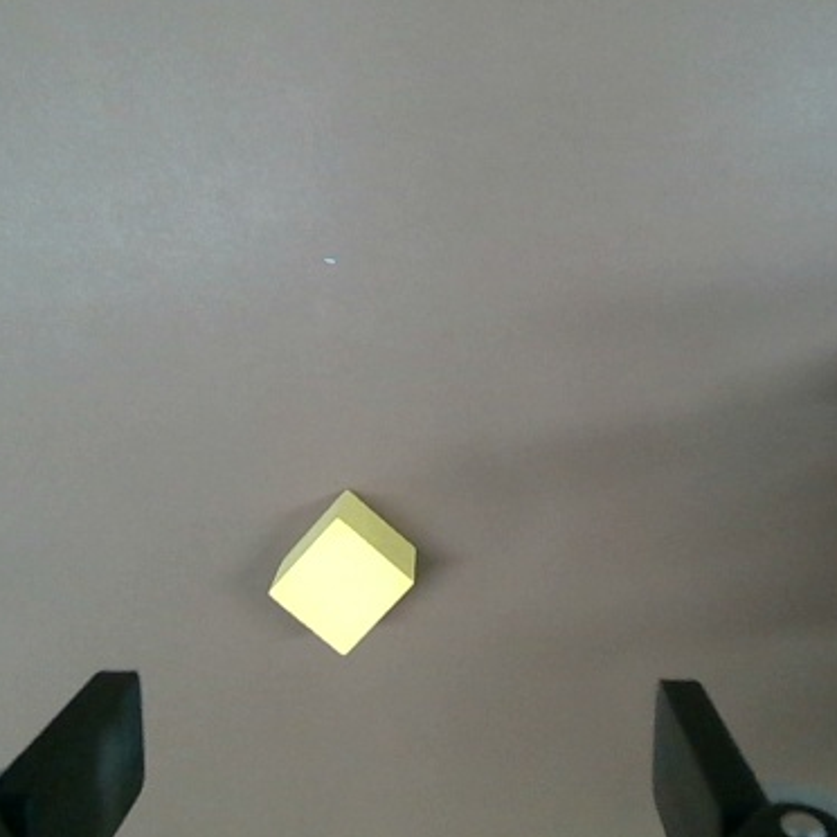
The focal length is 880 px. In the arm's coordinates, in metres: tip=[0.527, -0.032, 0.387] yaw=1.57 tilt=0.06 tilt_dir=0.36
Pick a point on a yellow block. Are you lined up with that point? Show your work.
Yellow block: at (345, 574)
Spot straight below the gripper: (426, 405)
Gap right in the picture ≈ -0.049 m
Gap up in the picture ≈ -0.091 m
Picture right, in the arm's axes = (cos(yaw), sin(yaw)) = (cos(1.57), sin(1.57)) = (0.001, 1.000)
Picture up, in the arm's axes = (-sin(yaw), cos(yaw)) = (-1.000, 0.001)
Move = gap right × picture right + gap up × picture up = -0.049 × (0.001, 1.000) + (-0.091) × (-1.000, 0.001) = (0.091, -0.049) m
Target = tip + move = (0.527, -0.032) + (0.091, -0.049) = (0.618, -0.081) m
Length of the move = √(0.091² + (-0.049)²) = 0.103 m
Lined up (within 0.02 m)? 0.103 ≥ 0.02, so no
